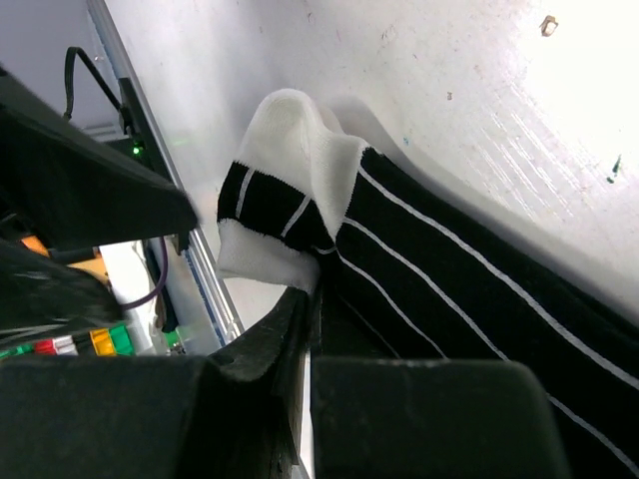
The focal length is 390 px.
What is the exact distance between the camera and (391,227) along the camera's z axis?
98mm

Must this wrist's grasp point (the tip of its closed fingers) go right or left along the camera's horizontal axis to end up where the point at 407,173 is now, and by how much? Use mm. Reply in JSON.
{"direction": "right", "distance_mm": 26}

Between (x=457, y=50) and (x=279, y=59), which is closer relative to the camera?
(x=457, y=50)

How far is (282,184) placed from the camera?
0.124 meters

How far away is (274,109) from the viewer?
0.115 meters

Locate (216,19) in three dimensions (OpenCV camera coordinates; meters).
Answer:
(-0.051, -0.099, 0.177)

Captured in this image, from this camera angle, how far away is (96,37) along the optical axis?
545 mm

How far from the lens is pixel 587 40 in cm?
5.8

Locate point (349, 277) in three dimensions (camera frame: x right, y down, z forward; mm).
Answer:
(7, 12, 119)

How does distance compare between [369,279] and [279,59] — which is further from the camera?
[279,59]

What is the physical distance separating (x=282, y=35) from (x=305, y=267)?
0.259 feet

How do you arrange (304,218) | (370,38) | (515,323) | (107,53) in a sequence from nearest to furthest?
(515,323) < (370,38) < (304,218) < (107,53)

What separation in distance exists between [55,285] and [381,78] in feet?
0.302

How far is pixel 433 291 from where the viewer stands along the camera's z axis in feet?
0.304

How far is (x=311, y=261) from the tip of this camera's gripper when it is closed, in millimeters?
21

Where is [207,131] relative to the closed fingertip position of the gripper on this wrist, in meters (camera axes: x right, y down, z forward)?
(-0.068, -0.083, 0.089)

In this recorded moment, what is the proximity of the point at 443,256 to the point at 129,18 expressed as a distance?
0.379 m

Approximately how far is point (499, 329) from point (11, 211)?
0.168 meters

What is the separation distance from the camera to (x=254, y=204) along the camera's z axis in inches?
4.96

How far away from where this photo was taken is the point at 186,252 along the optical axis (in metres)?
0.421

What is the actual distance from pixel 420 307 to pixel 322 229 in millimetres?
41

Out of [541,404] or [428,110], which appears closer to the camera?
[541,404]

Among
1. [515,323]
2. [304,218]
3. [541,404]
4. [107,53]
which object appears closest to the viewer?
[541,404]

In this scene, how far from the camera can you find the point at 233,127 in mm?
197

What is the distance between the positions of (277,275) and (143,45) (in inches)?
11.66

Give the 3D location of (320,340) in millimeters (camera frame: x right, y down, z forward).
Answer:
(-1, 23, 86)

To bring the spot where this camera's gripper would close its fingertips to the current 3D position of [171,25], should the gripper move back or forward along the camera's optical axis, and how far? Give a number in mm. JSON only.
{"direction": "forward", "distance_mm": 90}
